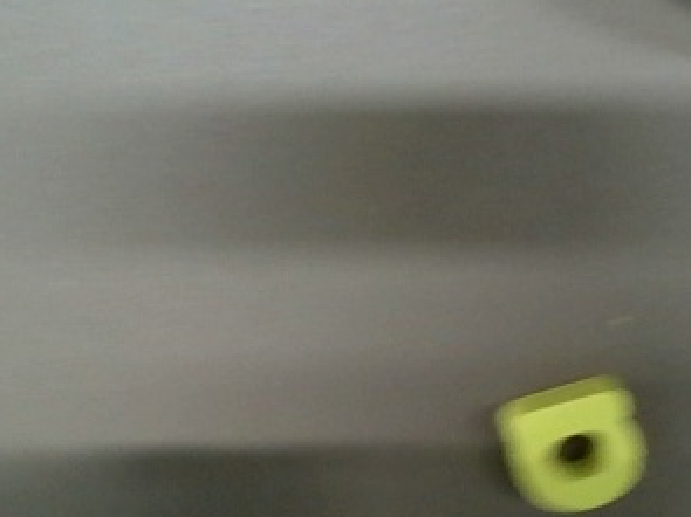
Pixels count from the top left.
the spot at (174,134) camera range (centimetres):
18.0
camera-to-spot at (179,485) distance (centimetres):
19.9
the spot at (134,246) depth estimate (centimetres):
18.6
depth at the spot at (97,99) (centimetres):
17.8
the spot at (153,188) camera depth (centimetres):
18.3
